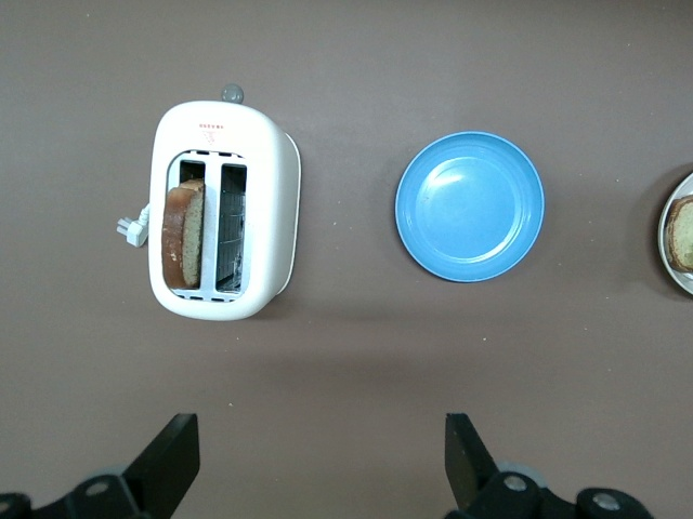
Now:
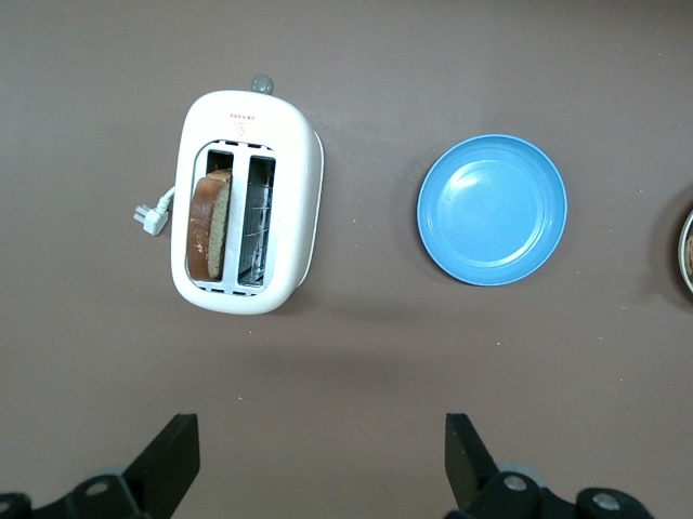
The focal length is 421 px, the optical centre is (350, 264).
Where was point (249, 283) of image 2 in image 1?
[228, 290]
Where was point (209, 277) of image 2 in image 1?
[186, 285]
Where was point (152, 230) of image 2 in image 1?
[135, 242]
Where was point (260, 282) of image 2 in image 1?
[238, 288]
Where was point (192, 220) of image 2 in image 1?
[164, 229]
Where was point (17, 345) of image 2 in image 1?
[8, 361]
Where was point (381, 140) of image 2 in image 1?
[357, 142]
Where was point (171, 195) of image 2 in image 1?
[149, 206]
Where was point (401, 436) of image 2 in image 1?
[392, 435]
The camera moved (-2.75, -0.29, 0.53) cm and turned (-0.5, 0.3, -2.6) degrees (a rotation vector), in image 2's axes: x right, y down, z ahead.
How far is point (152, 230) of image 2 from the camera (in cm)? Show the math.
Same point in image 1: (135, 242)
Lens distortion: small
Without the rotation = (135, 242) rotated by (0.5, -0.3, 2.6) degrees = (133, 228)
Disparity in x = 133 - 152 = -19 px
Pixels from centre = 133 - 350 = -217 px
Depth = (focal length * move right - pixels from centre * move ahead) / disparity = (421 * (-2.75) - (-217) * 0.53) / (-19) = (-1157.75 - (-115.01)) / (-19) = -1042.74 / (-19) = 54.9 cm
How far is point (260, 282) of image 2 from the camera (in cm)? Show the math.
Same point in image 1: (238, 288)
Lens distortion: small
Without the rotation = (238, 288) rotated by (0.5, -0.3, 2.6) degrees = (235, 279)
Disparity in x = 235 - 260 = -25 px
Pixels from centre = 235 - 350 = -115 px
Depth = (focal length * move right - pixels from centre * move ahead) / disparity = (421 * (-2.75) - (-115) * 0.53) / (-25) = (-1157.75 - (-60.95)) / (-25) = -1096.8 / (-25) = 43.9 cm
